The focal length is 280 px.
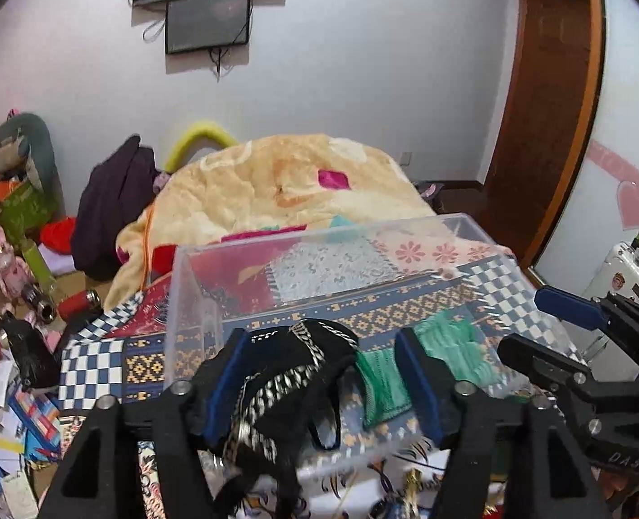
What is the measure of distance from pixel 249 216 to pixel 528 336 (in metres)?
0.564

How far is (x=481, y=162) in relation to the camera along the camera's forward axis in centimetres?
199.9

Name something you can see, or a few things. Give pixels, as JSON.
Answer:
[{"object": "single clear plastic box", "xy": [324, 260]}]

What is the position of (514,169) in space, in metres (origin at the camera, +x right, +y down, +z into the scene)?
(1.517, -0.711, 1.687)

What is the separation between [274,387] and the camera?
0.326 feet

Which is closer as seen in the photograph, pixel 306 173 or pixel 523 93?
pixel 306 173

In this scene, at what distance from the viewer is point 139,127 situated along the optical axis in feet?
3.533

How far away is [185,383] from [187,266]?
0.127 m

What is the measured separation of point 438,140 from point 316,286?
1.924 m

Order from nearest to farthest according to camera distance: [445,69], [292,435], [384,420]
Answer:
[292,435] → [384,420] → [445,69]

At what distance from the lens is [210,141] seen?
4.144 ft

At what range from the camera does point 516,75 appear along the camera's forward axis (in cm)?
136.2

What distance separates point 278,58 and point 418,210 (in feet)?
3.564

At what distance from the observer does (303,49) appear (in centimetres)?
111.4

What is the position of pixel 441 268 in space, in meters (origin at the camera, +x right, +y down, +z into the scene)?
(0.136, 0.009, 0.290)

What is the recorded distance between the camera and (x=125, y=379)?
177mm

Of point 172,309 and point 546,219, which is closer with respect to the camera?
point 172,309

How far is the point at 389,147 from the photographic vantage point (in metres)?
1.657
